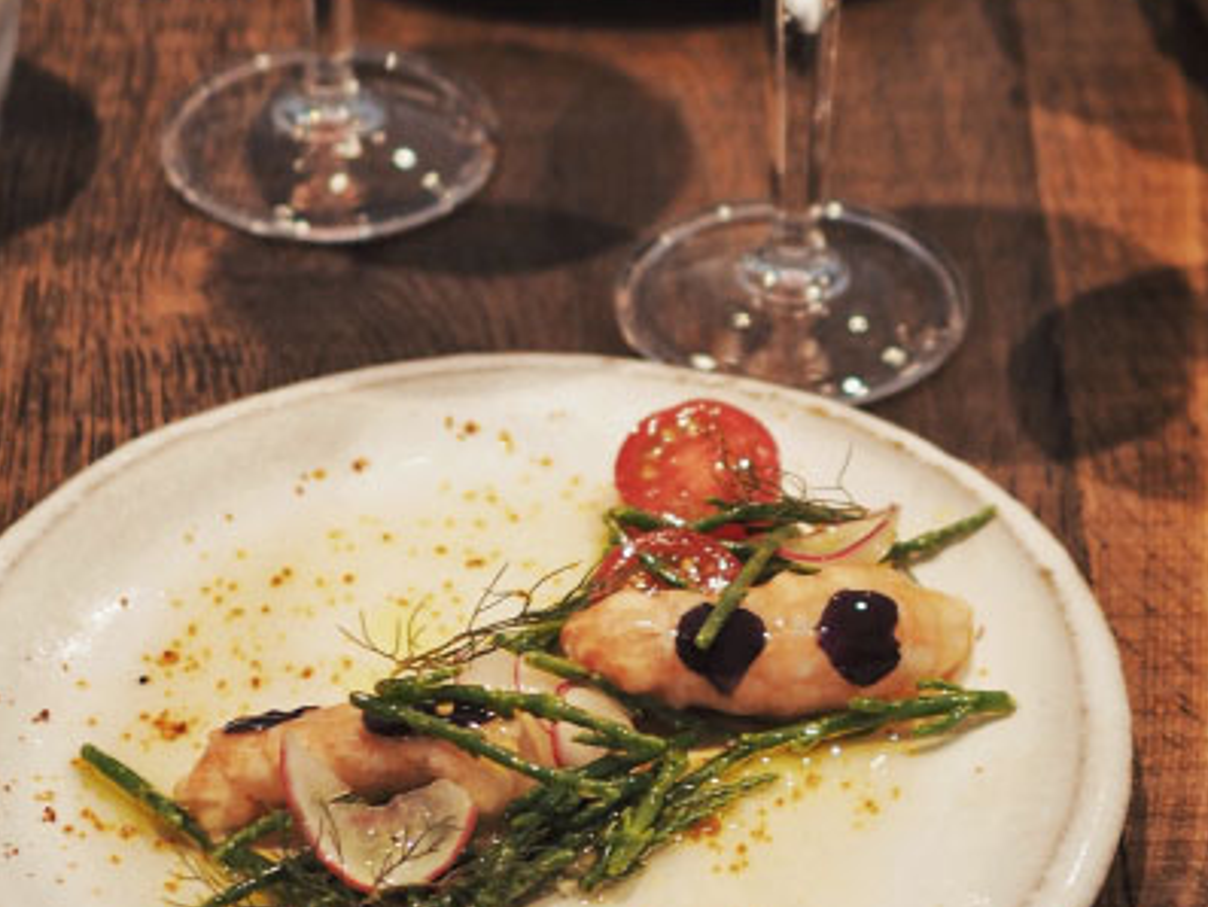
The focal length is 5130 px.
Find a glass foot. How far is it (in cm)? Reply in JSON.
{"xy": [795, 302], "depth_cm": 99.6}
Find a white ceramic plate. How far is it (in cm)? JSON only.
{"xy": [418, 537], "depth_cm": 91.5}
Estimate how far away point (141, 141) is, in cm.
104.4
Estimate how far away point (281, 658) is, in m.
0.888
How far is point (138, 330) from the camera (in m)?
0.984
